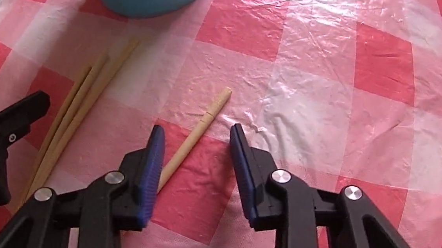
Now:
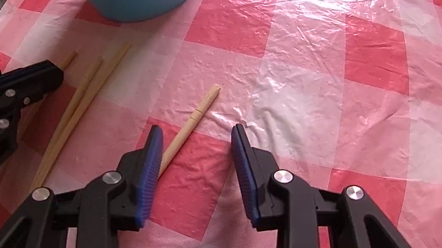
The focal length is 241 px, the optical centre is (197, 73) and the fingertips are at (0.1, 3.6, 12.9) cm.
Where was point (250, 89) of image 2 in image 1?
[262, 93]
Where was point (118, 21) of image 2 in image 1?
[125, 16]
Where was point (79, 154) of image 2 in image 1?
[82, 153]
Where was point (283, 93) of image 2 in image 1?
[294, 100]
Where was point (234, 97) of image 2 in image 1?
[246, 102]
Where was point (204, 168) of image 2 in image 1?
[213, 172]
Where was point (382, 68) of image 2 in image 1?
[389, 78]
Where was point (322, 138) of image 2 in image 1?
[331, 145]
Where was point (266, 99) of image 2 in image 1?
[277, 105]
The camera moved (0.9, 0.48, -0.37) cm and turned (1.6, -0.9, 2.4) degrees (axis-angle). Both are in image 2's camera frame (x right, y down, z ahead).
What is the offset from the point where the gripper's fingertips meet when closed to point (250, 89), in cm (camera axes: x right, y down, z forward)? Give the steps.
Match in image 1: (262, 93)
Lens distortion: small
Corrected for the turn = (262, 93) rotated by (-1.6, 0.9, -2.4) degrees = (267, 97)
Parallax in x = 267 - 250 = 17 px
Pixels from centre = 267 - 197 = 70 px
Depth = (focal length · move right - pixels from centre · move ahead) / parallax = (241 · 0.9 - 70 · (-0.37)) / 17 = (216.9 - (-25.9)) / 17 = 242.8 / 17 = 14.3 cm
Right of the camera = (x - centre x) · depth / focal length = (250 - 197) · 14.3 / 241 = 3.1 cm
Down from the camera = (y - centre y) · depth / focal length = (89 - 73) · 14.3 / 241 = 0.9 cm
Offset = (right, down, depth) - fingertips = (3.1, 0.9, 14.3) - (0.1, 3.6, 12.9) = (3.0, -2.7, 1.4) cm
Is that point where the fingertips would close? no
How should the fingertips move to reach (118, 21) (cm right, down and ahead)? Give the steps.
Match in image 1: (125, 16)
Lens distortion: small
Corrected for the turn = (125, 16) rotated by (-1.6, 0.9, -2.4) degrees = (127, 26)
Parallax in x = 127 - 118 = 9 px, too small to triangulate
Estimated depth ≈ 18.0 cm
Right of the camera ≈ -6.3 cm
Down from the camera ≈ -4.2 cm
Offset = (right, down, depth) - fingertips = (-6.3, -4.2, 18.0) - (0.1, 3.6, 12.9) = (-6.4, -7.8, 5.1) cm
Is that point where the fingertips would close? no
